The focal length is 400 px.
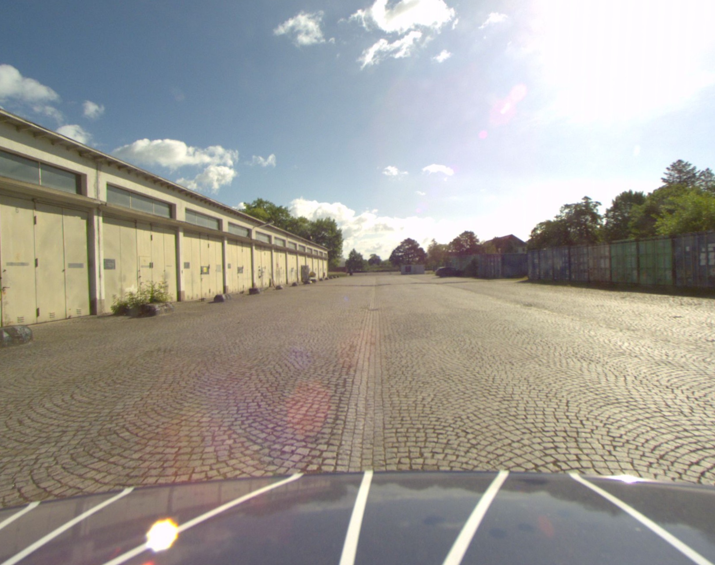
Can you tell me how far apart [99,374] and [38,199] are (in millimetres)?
8162

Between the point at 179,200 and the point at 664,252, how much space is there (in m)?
23.9

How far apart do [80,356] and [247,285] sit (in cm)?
2238

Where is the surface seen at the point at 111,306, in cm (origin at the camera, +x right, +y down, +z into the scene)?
(-902, 88, 1507)

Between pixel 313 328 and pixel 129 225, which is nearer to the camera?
pixel 313 328

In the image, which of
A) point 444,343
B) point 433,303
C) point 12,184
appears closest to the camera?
point 444,343

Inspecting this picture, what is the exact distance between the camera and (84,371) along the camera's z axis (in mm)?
6961

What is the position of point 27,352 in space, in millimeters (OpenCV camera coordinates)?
(-6785, 1428, 8524)

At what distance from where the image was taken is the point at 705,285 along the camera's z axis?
16671 mm

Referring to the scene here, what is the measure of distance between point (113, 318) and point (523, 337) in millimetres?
13065

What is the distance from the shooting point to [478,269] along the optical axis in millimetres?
53788

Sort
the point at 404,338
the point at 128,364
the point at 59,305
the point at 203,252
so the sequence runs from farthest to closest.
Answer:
the point at 203,252
the point at 59,305
the point at 404,338
the point at 128,364

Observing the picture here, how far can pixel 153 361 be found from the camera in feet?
24.7

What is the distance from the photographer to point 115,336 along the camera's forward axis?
10.5m

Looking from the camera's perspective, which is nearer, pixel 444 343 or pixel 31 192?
pixel 444 343

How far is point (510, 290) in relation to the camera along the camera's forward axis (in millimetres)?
25014

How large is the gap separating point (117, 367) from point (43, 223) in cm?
785

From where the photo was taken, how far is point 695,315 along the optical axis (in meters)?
11.5

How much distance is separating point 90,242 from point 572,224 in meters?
77.5

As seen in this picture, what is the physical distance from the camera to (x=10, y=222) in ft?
36.3

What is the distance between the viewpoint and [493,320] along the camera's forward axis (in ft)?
39.5

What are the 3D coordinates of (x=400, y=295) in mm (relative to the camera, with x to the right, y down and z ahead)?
(2712, 749, 24757)

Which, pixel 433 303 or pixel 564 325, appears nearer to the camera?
pixel 564 325
